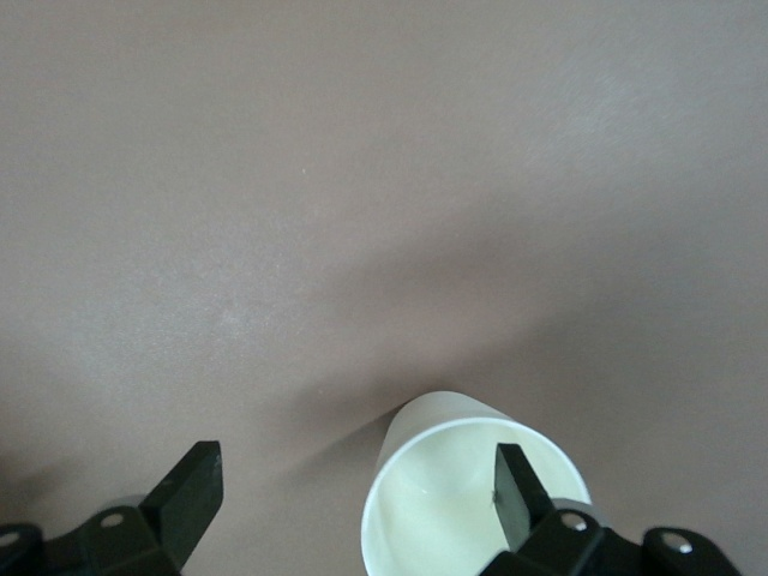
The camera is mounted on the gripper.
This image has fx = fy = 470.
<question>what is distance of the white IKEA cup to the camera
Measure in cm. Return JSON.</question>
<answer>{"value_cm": 23.2}</answer>
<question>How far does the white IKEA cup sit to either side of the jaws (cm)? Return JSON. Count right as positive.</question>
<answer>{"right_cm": 4.1}</answer>
